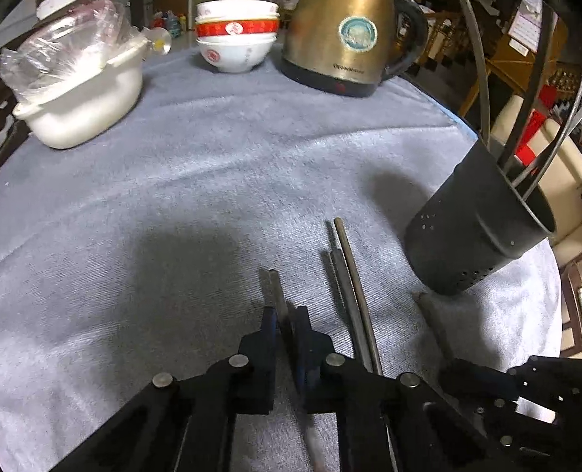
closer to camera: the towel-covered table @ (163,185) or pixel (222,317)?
pixel (222,317)
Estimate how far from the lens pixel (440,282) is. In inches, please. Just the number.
5.6
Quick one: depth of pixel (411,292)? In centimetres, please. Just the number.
14.3
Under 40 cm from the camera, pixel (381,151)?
Yes
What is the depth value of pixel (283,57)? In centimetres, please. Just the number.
28.4
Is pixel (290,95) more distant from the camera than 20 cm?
Yes
